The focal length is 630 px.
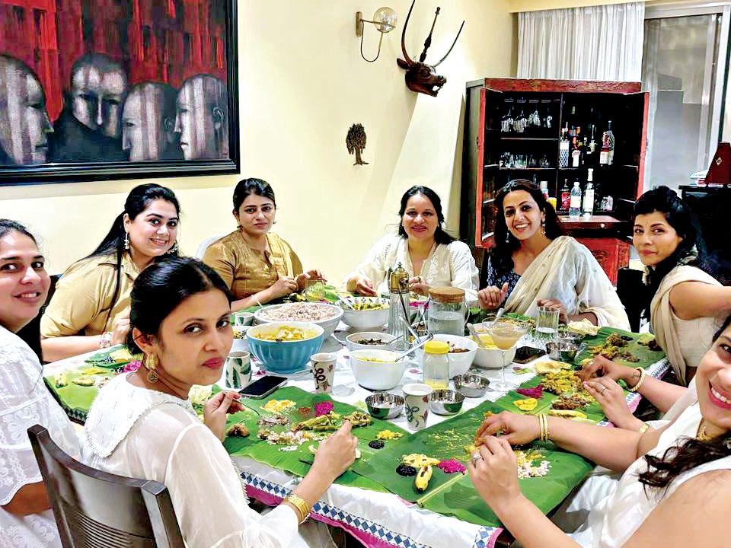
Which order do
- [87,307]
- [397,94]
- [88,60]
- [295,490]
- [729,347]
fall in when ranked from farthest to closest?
[397,94], [88,60], [87,307], [295,490], [729,347]

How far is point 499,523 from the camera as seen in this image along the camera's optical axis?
1.20m

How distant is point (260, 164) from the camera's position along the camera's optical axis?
414 centimetres

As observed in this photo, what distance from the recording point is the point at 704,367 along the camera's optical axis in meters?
1.12

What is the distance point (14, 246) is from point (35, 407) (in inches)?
15.6

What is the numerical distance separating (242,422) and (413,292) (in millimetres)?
1323

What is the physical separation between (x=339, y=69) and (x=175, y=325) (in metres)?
3.70

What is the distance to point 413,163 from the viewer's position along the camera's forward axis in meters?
5.47

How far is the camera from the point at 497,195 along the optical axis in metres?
3.18

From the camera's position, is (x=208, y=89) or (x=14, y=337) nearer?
(x=14, y=337)

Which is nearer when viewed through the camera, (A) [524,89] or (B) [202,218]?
(B) [202,218]

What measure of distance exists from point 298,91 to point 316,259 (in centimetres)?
121

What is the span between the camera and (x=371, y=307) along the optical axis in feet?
8.13

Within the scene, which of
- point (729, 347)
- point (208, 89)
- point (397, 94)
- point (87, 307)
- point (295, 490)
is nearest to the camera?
point (729, 347)

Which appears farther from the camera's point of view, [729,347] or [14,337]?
[14,337]

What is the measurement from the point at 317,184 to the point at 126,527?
374cm

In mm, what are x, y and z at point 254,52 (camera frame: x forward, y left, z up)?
(3982, 691, 1388)

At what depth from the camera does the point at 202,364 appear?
4.23 ft

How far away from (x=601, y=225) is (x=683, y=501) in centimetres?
492

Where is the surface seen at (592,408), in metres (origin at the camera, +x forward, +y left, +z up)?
(1.71, -0.62, -0.37)

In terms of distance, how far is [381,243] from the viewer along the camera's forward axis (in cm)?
354

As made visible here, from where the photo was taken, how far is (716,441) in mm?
1078

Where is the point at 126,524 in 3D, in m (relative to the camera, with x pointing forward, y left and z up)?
(1.01, 0.37, -0.39)
